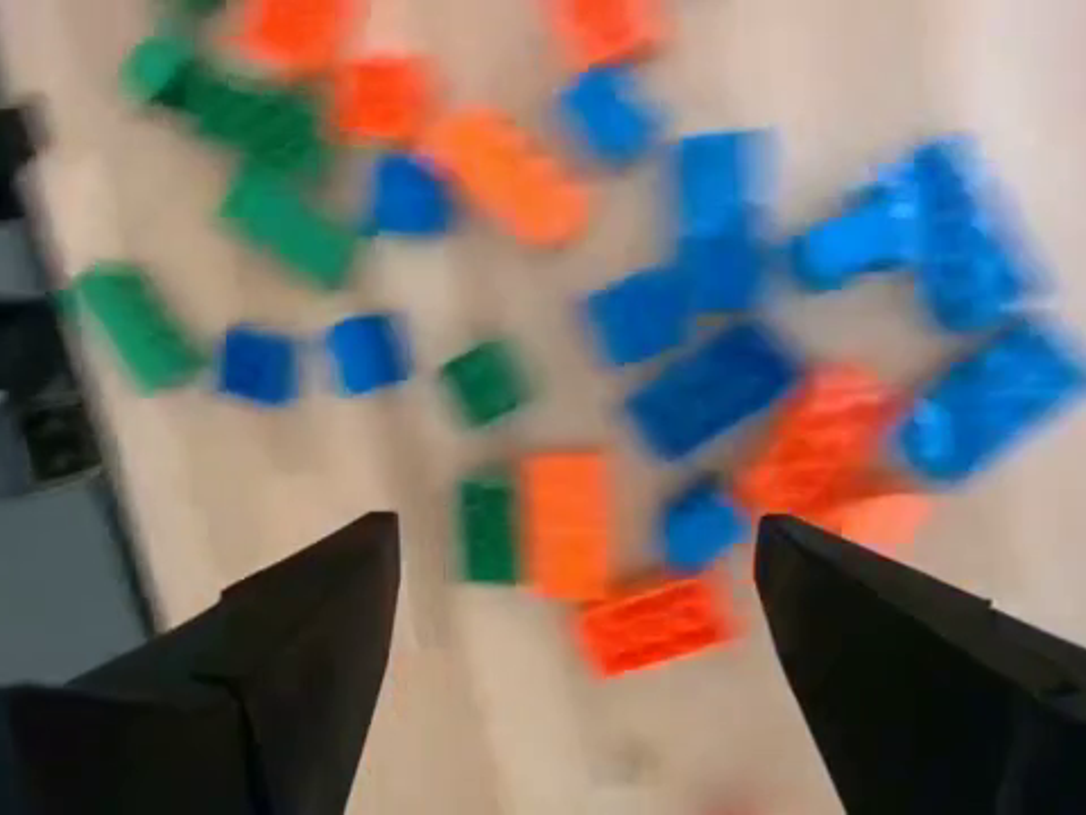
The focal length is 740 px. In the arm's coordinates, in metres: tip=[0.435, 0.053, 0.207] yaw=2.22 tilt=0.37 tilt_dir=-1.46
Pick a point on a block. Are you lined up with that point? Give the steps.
Block: at (720, 385)
Where the gripper would land: (702, 382)
Offset right in the picture ≈ 0.007 m
Offset up in the picture ≈ -0.001 m
Picture right, in the arm's axes = (cos(yaw), sin(yaw)) = (cos(2.22), sin(2.22)) = (-0.605, 0.797)
Picture up, in the arm's axes = (-sin(yaw), cos(yaw)) = (-0.797, -0.605)
Move = offset right × picture right + offset up × picture up = 0.007 × (-0.605, 0.797) + (-0.001) × (-0.797, -0.605) = (-0.003, 0.006) m
Target = tip + move = (0.435, 0.053) + (-0.003, 0.006) = (0.432, 0.059) m
Distance to move = √((-0.003)² + 0.006²) = 0.007 m
Lined up (within 0.02 m)? 0.007 < 0.02, so yes
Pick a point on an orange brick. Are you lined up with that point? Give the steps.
Orange brick: at (564, 476)
Where the gripper would land: (702, 382)
Offset right in the picture ≈ -0.056 m
Offset up in the picture ≈ -0.042 m
Picture right, in the arm's axes = (cos(yaw), sin(yaw)) = (cos(2.22), sin(2.22)) = (-0.605, 0.797)
Picture up, in the arm's axes = (-sin(yaw), cos(yaw)) = (-0.797, -0.605)
Move = offset right × picture right + offset up × picture up = -0.056 × (-0.605, 0.797) + (-0.042) × (-0.797, -0.605) = (0.067, -0.019) m
Target = tip + move = (0.435, 0.053) + (0.067, -0.019) = (0.502, 0.034) m
Distance to move = √(0.067² + (-0.019)²) = 0.070 m
Lined up (within 0.02 m)? 0.070 ≥ 0.02, so no
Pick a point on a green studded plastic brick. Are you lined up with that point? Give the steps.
Green studded plastic brick: at (116, 293)
Where the gripper would land: (702, 382)
Offset right in the picture ≈ -0.273 m
Offset up in the picture ≈ 0.034 m
Picture right, in the arm's axes = (cos(yaw), sin(yaw)) = (cos(2.22), sin(2.22)) = (-0.605, 0.797)
Picture up, in the arm's axes = (-sin(yaw), cos(yaw)) = (-0.797, -0.605)
Move = offset right × picture right + offset up × picture up = -0.273 × (-0.605, 0.797) + 0.034 × (-0.797, -0.605) = (0.138, -0.238) m
Target = tip + move = (0.435, 0.053) + (0.138, -0.238) = (0.573, -0.185) m
Distance to move = √(0.138² + (-0.238)²) = 0.275 m
Lined up (within 0.02 m)? 0.275 ≥ 0.02, so no
